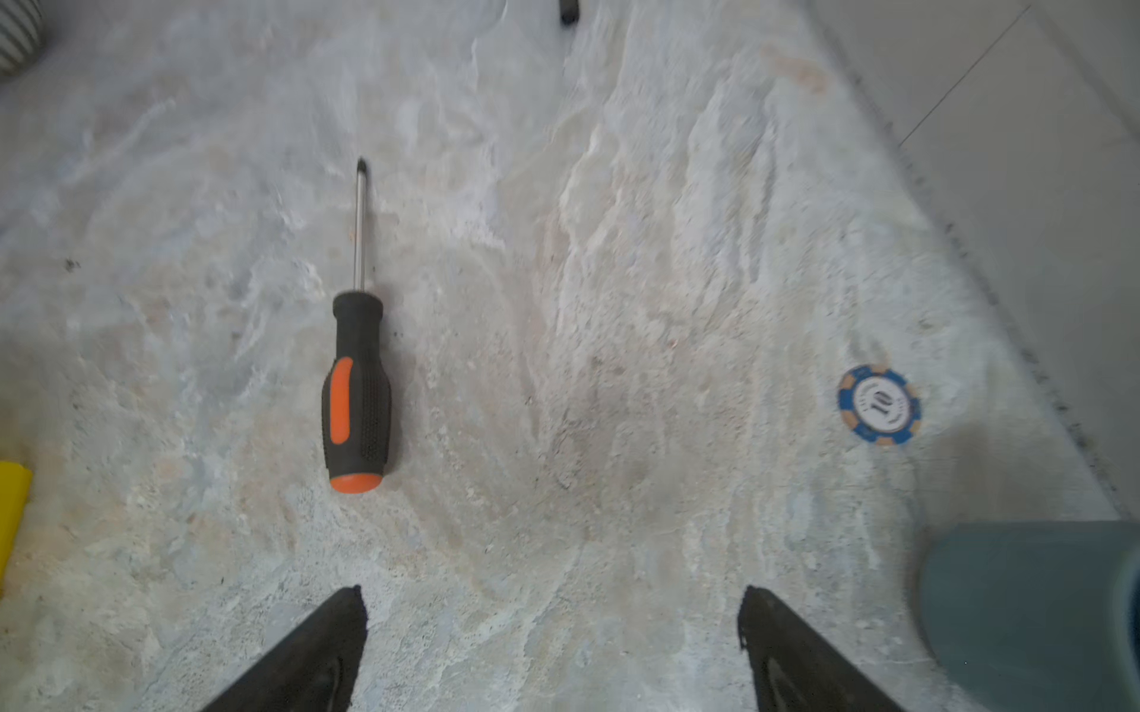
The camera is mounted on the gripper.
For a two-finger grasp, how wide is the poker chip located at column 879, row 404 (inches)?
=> 1.7 in.
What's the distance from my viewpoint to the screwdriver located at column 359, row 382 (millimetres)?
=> 189 mm.
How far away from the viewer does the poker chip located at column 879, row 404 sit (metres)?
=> 0.209 m.
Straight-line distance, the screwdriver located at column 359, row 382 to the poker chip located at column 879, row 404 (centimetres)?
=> 26.3 cm.
